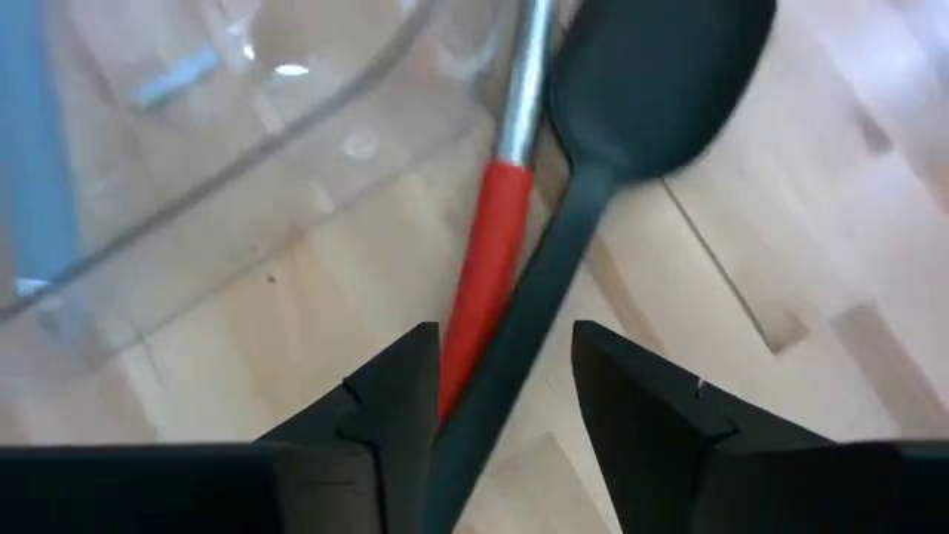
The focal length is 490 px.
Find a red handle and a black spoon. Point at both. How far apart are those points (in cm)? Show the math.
Red handle: pixel (487, 254), depth: about 17.4 cm
Black spoon: pixel (651, 67), depth: about 18.3 cm
Offset in the image plane: about 9.5 cm
Depth offset = 18.3 - 17.4 = 0.9 cm
Total distance = sqrt(offset in the image plane^2 + depth offset^2) = sqrt(9.5^2 + 0.9^2) = 9.5 cm
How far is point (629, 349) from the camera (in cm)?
9.0
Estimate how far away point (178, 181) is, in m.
0.20
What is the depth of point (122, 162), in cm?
19.7
